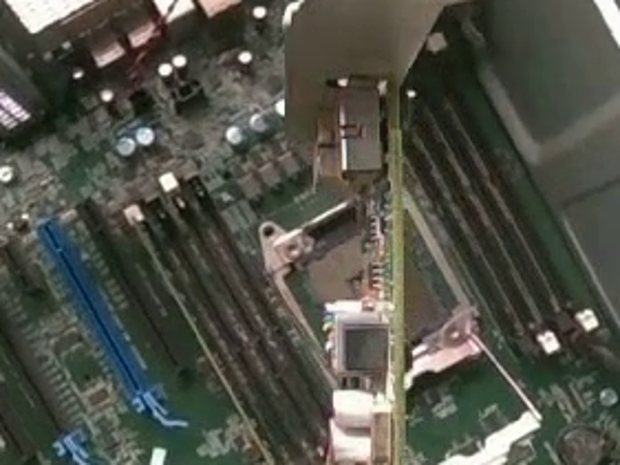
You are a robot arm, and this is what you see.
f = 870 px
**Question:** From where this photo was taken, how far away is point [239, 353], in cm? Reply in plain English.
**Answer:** The depth of point [239, 353] is 39.6 centimetres.

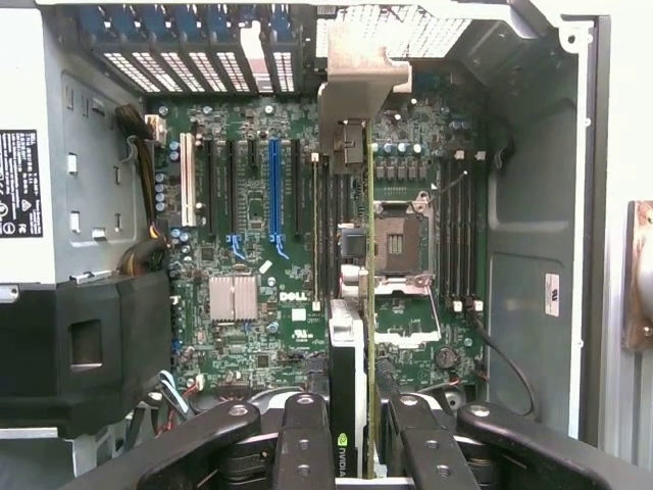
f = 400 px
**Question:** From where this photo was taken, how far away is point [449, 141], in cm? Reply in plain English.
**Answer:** The depth of point [449, 141] is 38.9 centimetres.

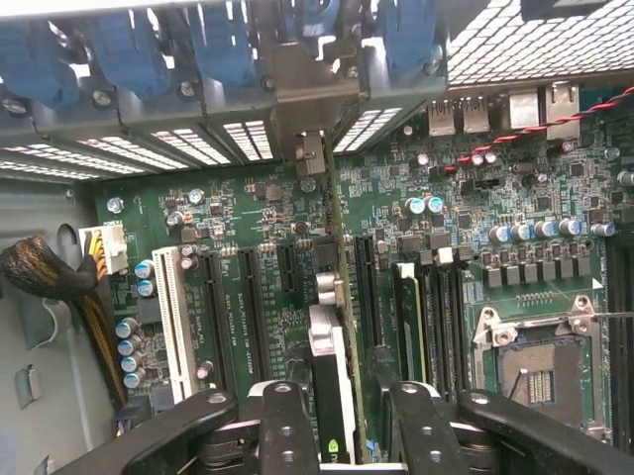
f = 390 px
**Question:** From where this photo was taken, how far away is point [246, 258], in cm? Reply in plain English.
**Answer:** The depth of point [246, 258] is 20.2 centimetres.

